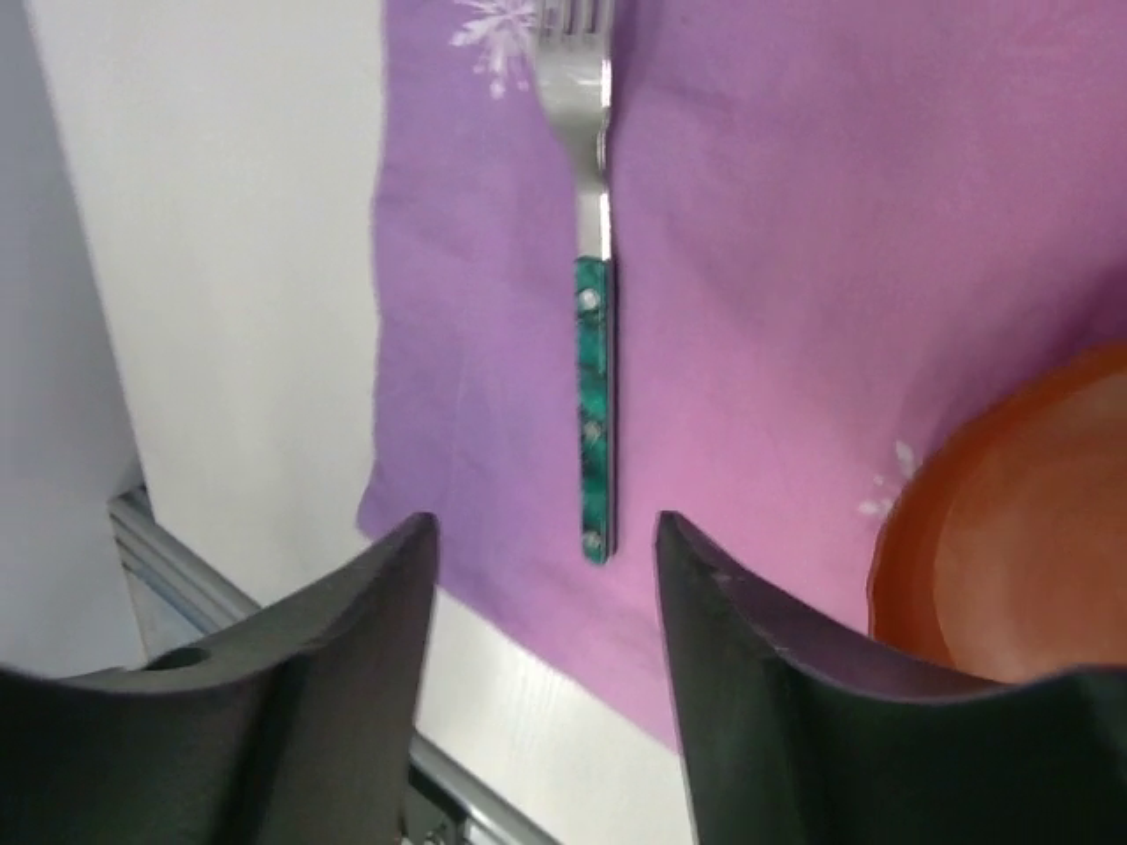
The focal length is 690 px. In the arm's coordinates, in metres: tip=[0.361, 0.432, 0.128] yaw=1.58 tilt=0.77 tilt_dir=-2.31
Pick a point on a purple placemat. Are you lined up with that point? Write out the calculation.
Purple placemat: at (870, 192)
Where the gripper would land, going straight down: (703, 413)
Error right in the image ≈ 0.040 m
Error up in the image ≈ 0.067 m
Image right, in the arm's axes = (cos(yaw), sin(yaw)) = (cos(1.58), sin(1.58)) = (-0.009, 1.000)
Image up, in the arm's axes = (-sin(yaw), cos(yaw)) = (-1.000, -0.009)
Move = error right × image right + error up × image up = 0.040 × (-0.009, 1.000) + 0.067 × (-1.000, -0.009) = (-0.067, 0.039) m
Target = tip + move = (0.361, 0.432) + (-0.067, 0.039) = (0.294, 0.471) m
Distance to move = √((-0.067)² + 0.039²) = 0.078 m
Lined up (within 0.02 m)? 0.078 ≥ 0.02, so no
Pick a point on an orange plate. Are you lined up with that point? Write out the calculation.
Orange plate: at (999, 562)
Where the gripper would land, going straight down: (703, 413)
Error right in the image ≈ 0.085 m
Error up in the image ≈ -0.022 m
Image right, in the arm's axes = (cos(yaw), sin(yaw)) = (cos(1.58), sin(1.58)) = (-0.009, 1.000)
Image up, in the arm's axes = (-sin(yaw), cos(yaw)) = (-1.000, -0.009)
Move = error right × image right + error up × image up = 0.085 × (-0.009, 1.000) + (-0.022) × (-1.000, -0.009) = (0.021, 0.085) m
Target = tip + move = (0.361, 0.432) + (0.021, 0.085) = (0.382, 0.517) m
Distance to move = √(0.021² + 0.085²) = 0.088 m
Lined up (within 0.02 m)? 0.088 ≥ 0.02, so no
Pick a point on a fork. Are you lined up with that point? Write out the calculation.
Fork: at (573, 30)
Where the gripper would land, going straight down: (703, 413)
Error right in the image ≈ -0.041 m
Error up in the image ≈ 0.104 m
Image right, in the arm's axes = (cos(yaw), sin(yaw)) = (cos(1.58), sin(1.58)) = (-0.009, 1.000)
Image up, in the arm's axes = (-sin(yaw), cos(yaw)) = (-1.000, -0.009)
Move = error right × image right + error up × image up = -0.041 × (-0.009, 1.000) + 0.104 × (-1.000, -0.009) = (-0.104, -0.042) m
Target = tip + move = (0.361, 0.432) + (-0.104, -0.042) = (0.257, 0.390) m
Distance to move = √((-0.104)² + (-0.042)²) = 0.112 m
Lined up (within 0.02 m)? 0.112 ≥ 0.02, so no
